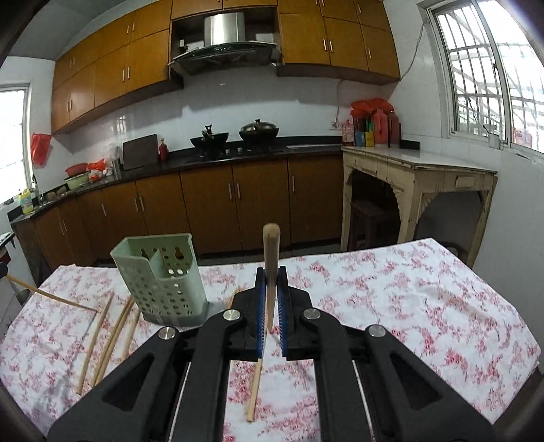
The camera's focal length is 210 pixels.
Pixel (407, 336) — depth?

roughly 0.24 meters

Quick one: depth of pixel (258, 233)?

roughly 1.59 meters

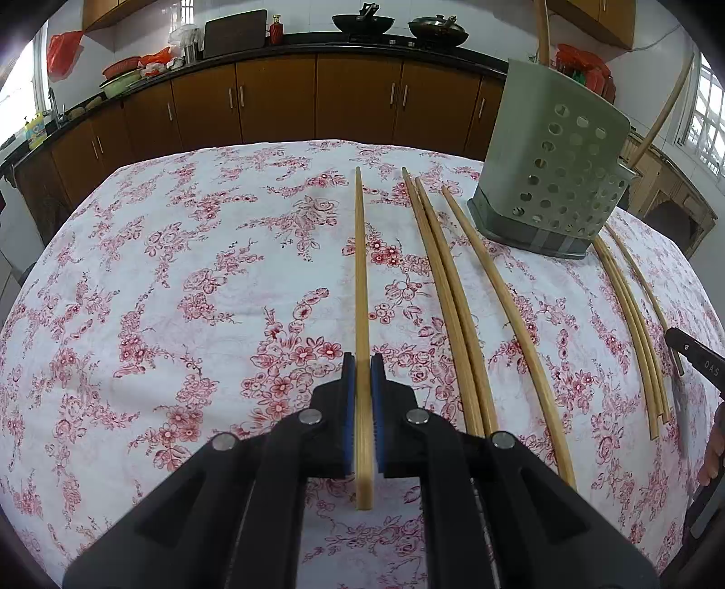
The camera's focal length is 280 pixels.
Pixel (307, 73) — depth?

roughly 0.93 meters

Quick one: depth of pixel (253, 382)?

roughly 0.12 meters

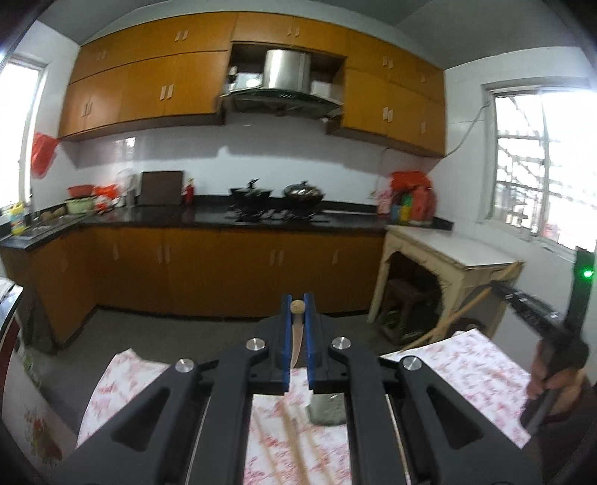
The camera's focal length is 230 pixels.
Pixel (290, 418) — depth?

roughly 0.37 meters

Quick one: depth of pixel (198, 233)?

roughly 1.35 meters

